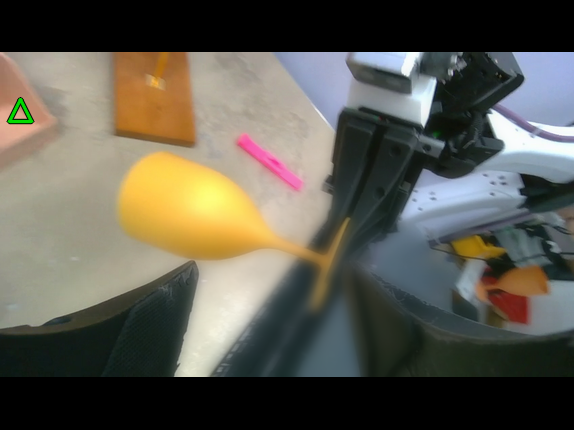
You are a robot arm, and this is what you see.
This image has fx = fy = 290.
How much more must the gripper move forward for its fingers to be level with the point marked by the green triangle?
I'd say 268 mm.
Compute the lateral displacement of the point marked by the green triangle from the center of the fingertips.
I'd say 338 mm left.
